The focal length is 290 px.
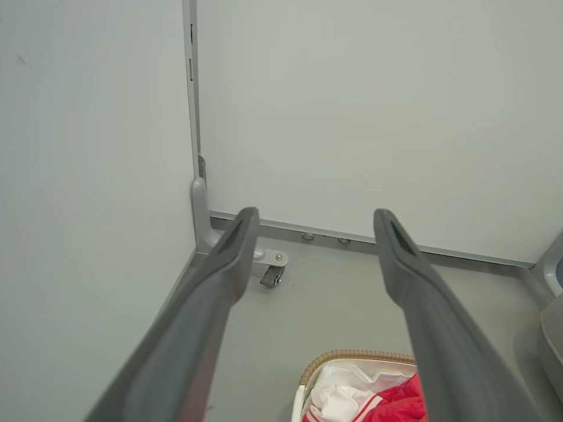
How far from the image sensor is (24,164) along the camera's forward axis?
0.222 meters

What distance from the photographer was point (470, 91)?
0.507 m

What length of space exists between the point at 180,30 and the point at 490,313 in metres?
0.898

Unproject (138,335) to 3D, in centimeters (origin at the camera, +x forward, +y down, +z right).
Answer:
(46.1, 19.2, -21.9)

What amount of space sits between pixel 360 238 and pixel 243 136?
39.6cm

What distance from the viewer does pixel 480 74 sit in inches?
19.16

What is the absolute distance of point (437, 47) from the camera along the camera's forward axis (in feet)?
1.545

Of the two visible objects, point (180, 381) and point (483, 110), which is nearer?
point (180, 381)

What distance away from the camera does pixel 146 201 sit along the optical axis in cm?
41.2

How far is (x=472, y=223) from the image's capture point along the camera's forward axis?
0.679 m

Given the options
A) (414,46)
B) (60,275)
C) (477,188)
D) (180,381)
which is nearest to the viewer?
(180,381)

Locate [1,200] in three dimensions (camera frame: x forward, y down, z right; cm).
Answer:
(21.0, -0.7, -19.8)

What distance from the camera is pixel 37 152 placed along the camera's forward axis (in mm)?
231

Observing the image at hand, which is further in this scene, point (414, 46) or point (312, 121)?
point (312, 121)

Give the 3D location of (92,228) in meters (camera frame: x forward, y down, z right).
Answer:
(0.313, 0.018, -0.197)

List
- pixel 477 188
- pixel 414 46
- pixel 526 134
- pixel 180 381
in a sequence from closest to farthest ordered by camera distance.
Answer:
pixel 180 381, pixel 414 46, pixel 526 134, pixel 477 188

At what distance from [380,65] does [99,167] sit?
47.5 cm

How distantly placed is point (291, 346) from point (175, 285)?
258 mm

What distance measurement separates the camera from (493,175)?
600 mm

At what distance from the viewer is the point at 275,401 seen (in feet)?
1.637

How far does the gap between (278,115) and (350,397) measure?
1.670ft

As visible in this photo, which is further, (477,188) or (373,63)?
(477,188)

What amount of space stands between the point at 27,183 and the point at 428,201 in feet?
2.303
